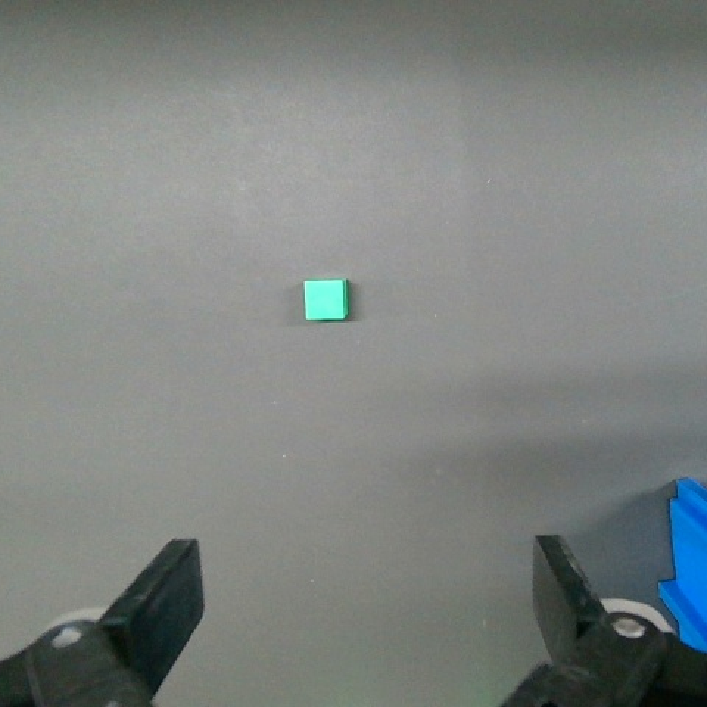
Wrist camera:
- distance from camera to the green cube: 53.6 centimeters
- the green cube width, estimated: 3.9 centimeters
